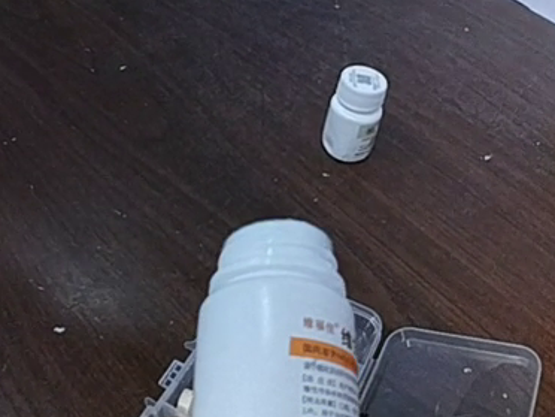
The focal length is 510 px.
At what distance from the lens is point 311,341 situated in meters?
0.087

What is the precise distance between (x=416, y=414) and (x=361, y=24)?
1.036 ft

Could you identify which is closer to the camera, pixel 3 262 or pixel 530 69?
pixel 3 262

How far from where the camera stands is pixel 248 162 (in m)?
0.282

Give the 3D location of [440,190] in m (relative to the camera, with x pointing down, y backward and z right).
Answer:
(-0.010, -0.284, 0.095)

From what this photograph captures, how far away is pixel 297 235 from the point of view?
0.104m

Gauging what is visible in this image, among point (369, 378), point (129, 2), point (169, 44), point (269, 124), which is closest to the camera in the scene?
point (369, 378)

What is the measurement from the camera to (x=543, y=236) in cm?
26.9

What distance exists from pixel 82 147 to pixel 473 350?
23.3 centimetres

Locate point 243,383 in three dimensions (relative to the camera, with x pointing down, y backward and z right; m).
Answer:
(0.029, -0.082, -0.006)

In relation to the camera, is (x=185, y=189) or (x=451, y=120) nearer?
(x=185, y=189)

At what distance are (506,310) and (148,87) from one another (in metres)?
0.251

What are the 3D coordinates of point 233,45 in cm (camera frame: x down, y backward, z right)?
(-11.9, -35.8, -3.2)

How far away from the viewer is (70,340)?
0.658 feet

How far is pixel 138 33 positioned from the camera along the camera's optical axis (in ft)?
1.172

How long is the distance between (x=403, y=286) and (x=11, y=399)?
0.184 m

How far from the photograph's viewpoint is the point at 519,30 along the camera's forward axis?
1.452ft

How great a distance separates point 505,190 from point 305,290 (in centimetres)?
24.0

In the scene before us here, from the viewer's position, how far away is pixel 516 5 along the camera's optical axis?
1.593 ft

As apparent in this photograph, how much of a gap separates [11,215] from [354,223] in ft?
0.587

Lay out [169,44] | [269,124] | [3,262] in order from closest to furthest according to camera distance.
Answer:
1. [3,262]
2. [269,124]
3. [169,44]

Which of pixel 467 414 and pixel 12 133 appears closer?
pixel 467 414

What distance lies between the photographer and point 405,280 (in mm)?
241
